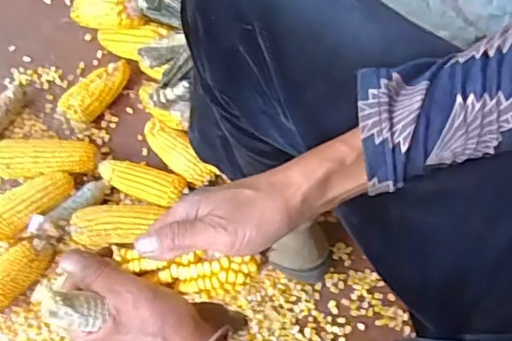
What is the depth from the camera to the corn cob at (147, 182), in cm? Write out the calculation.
Edge pixels: (98, 167), (183, 195)
Actual span across the view ≈ 13.8 cm
Span in pixels = sqrt((183 - 98)^2 + (195 - 167)^2) = 89 px
Focal length ≈ 550 px
Depth = focal length * actual span / span in pixels = 550 * 13.8 / 89 = 85.3 cm
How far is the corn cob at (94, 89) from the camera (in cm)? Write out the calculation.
Edge pixels: (66, 119), (127, 62)
Actual span across the view ≈ 13.5 cm
Span in pixels = sqrt((127 - 66)^2 + (119 - 62)^2) = 83 px
Depth = focal length * actual span / span in pixels = 550 * 13.5 / 83 = 89.5 cm
